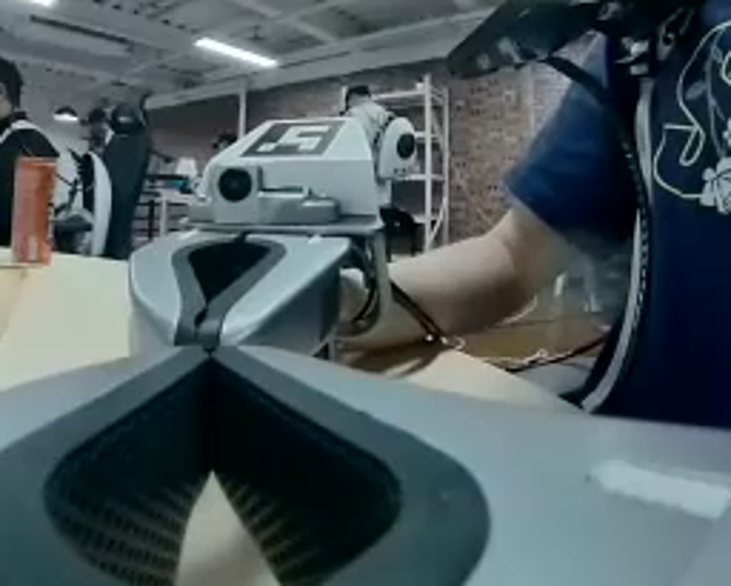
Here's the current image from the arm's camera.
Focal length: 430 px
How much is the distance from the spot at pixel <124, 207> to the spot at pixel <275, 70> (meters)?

3.74

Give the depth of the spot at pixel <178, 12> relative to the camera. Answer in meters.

3.48

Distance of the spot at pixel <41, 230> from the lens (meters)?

0.43

